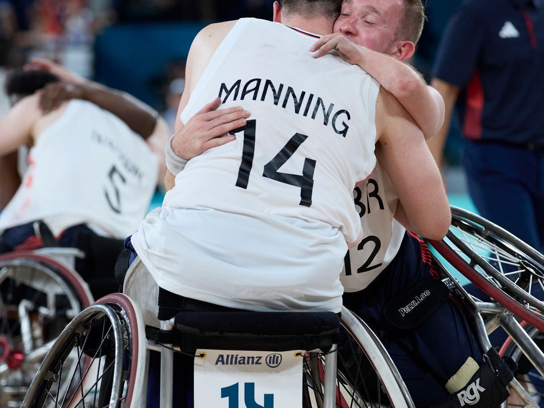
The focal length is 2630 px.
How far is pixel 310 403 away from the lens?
266 inches

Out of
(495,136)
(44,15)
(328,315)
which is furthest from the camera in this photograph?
(44,15)

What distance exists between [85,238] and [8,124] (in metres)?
0.64

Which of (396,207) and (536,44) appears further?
(536,44)

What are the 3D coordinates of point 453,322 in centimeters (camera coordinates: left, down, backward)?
(-47, 30, -672)

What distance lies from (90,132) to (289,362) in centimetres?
465

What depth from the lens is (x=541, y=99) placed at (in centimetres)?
1107

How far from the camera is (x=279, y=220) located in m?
6.00

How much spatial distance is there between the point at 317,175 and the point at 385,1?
0.73 meters

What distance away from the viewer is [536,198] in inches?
436

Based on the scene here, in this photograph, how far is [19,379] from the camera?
33.2ft

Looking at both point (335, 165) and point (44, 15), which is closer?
point (335, 165)

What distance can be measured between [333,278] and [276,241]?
209 mm

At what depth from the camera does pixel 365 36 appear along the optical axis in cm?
667

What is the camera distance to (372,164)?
630 cm

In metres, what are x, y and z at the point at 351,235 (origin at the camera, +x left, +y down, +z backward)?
(-0.19, 0.08, -6.32)

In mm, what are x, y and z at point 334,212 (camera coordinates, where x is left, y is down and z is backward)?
(-146, 20, -6148)

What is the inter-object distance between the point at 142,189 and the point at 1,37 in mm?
17044

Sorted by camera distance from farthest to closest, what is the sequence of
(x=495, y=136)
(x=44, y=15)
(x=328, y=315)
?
(x=44, y=15)
(x=495, y=136)
(x=328, y=315)

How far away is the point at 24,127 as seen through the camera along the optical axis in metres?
10.6

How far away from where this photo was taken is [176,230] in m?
6.05

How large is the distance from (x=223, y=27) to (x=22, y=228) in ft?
13.0

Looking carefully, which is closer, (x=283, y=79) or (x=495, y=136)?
(x=283, y=79)
